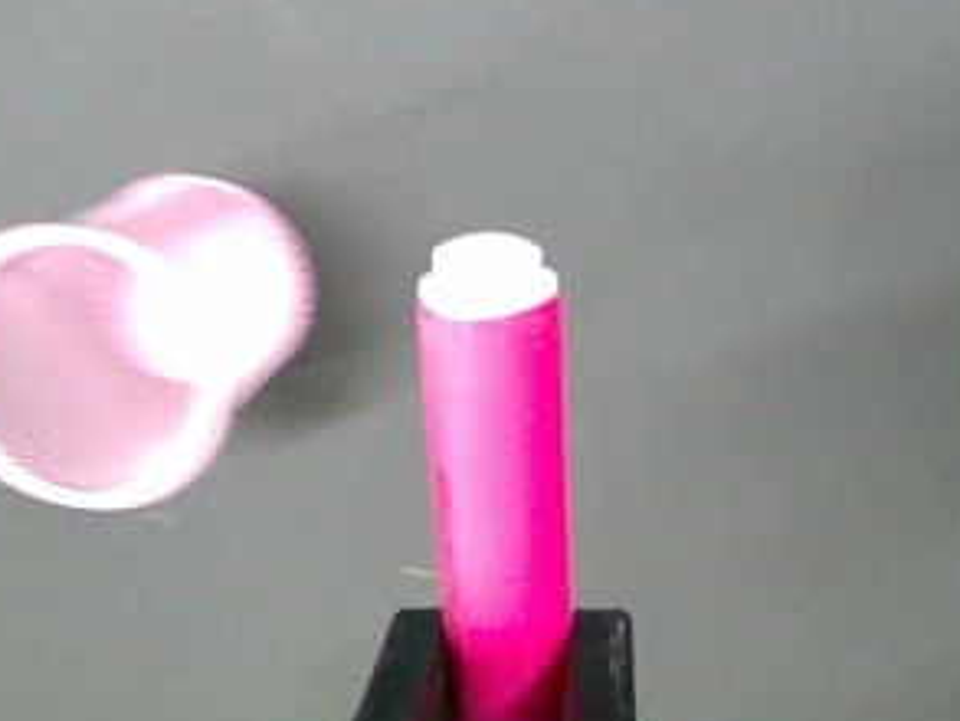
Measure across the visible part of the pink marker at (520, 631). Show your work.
Actual size ≈ 1.4 cm
Endpoints: (447, 635), (571, 629)
Size in pixels = √((571 - 447)² + (635 - 629)²) = 124 px
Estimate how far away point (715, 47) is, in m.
0.430
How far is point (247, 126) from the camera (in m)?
0.450
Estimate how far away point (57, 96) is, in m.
0.453
